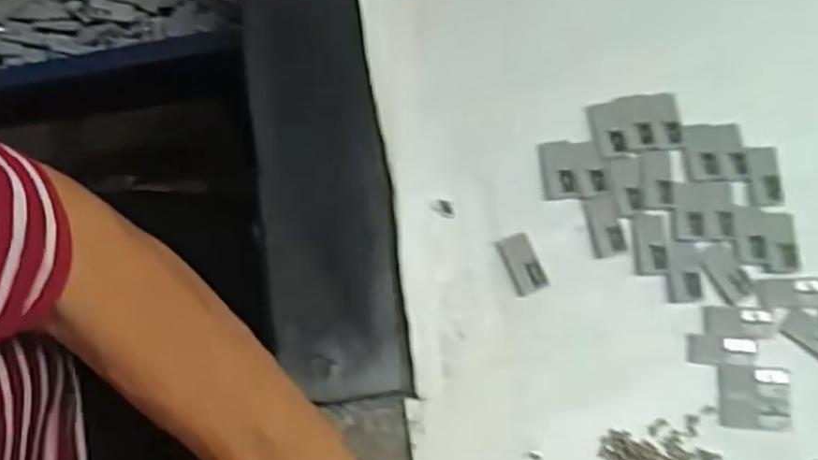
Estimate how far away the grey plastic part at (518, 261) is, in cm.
31.7
